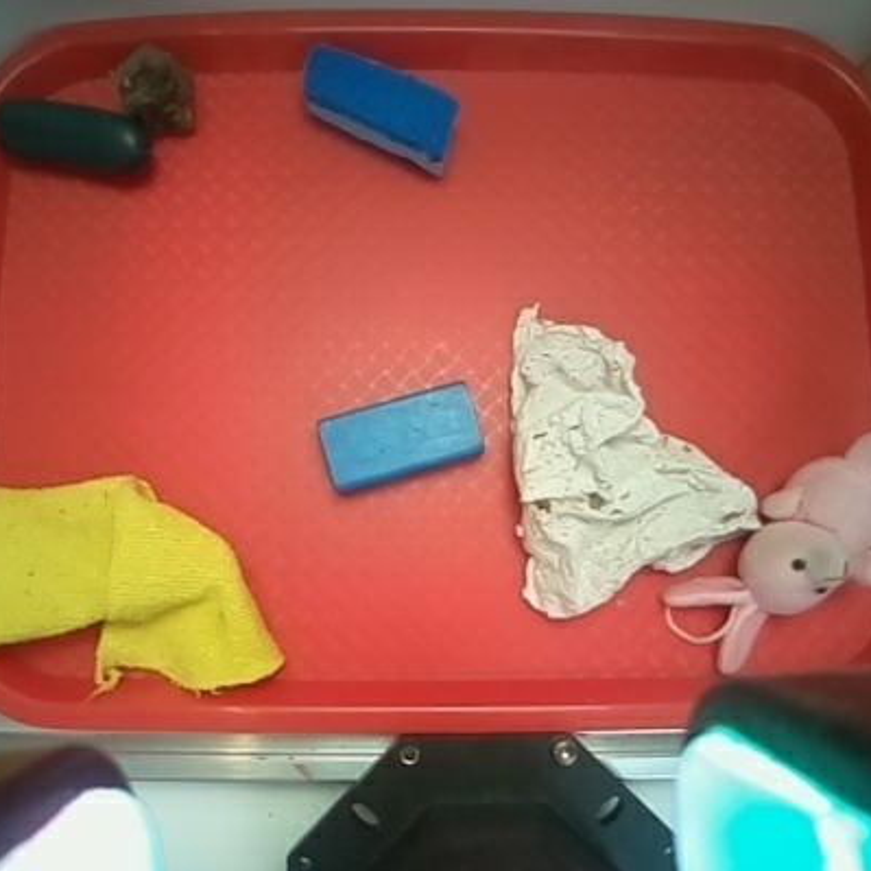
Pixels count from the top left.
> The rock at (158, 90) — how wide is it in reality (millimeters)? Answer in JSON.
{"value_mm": 32}
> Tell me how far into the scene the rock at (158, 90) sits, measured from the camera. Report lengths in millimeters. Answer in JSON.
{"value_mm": 308}
